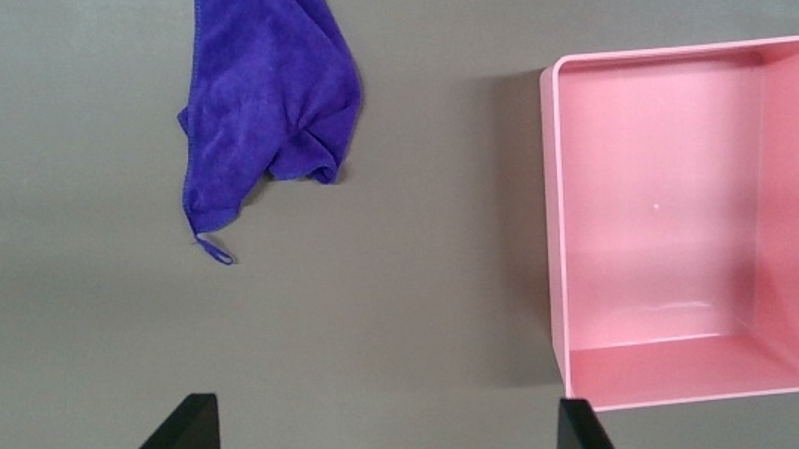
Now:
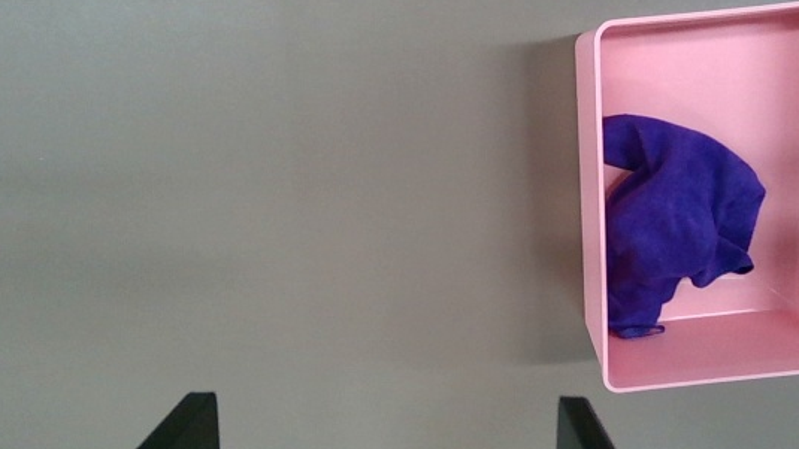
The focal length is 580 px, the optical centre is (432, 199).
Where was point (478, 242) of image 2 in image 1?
[448, 266]
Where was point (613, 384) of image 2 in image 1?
hidden
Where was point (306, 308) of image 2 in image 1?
[280, 329]
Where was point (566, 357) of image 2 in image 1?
[533, 380]
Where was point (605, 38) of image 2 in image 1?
[564, 71]
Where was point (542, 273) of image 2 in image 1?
[510, 297]
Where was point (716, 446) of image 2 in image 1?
out of view
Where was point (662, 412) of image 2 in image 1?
[628, 436]
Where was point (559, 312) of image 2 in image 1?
[526, 336]
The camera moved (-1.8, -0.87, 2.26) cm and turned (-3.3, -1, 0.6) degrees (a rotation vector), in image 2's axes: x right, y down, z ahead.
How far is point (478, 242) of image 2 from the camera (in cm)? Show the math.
Match in image 1: (448, 266)
Lens distortion: small
With the camera's turn undone = (448, 266) rotated by (3.3, 1, -0.6) degrees = (459, 232)
Disparity in x = 459 − 478 = -19 px
Pixels from centre = 459 − 432 = 27 px
Depth = (focal length × move right − pixels from centre × move ahead) / disparity = (580 × (-1.8) − 27 × 2.26) / (-19) = (-1044 − 61.02) / (-19) = -1105.02 / (-19) = 58.2 cm
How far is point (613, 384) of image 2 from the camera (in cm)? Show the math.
Match in image 1: hidden, so can't triangulate
Estimated depth ≈ 51.6 cm
